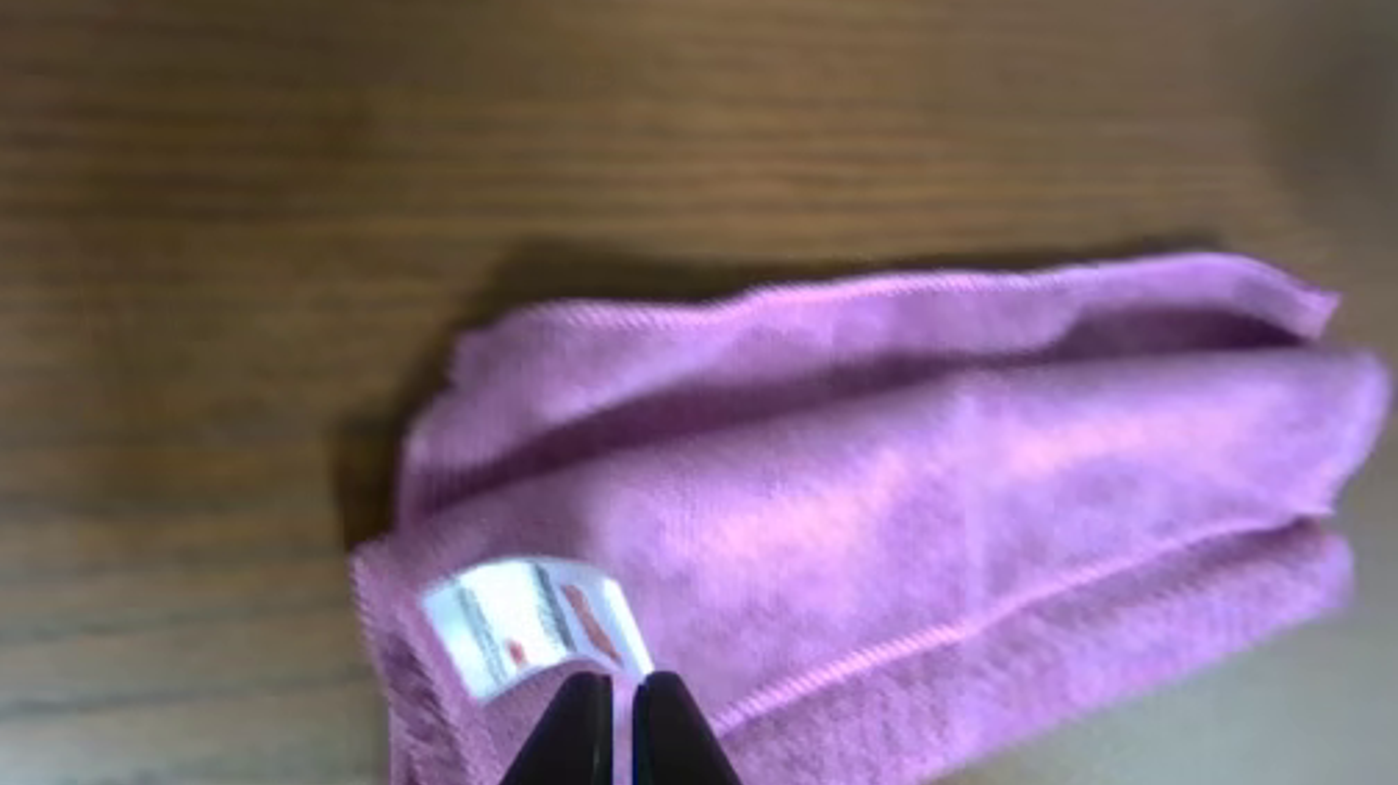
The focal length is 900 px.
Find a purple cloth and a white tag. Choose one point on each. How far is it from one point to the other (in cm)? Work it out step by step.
Purple cloth: pixel (947, 492), depth ≈ 21.5 cm
White tag: pixel (528, 614), depth ≈ 15.5 cm
Difference in the image plane ≈ 9.5 cm
Depth difference = 21.5 - 15.5 = 6.0 cm
Total distance = sqrt(difference in the image plane^2 + depth difference^2) = sqrt(9.5^2 + 6.0^2) = 11.2 cm
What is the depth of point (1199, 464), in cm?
25.7
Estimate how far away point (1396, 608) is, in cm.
35.4
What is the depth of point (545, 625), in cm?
15.5
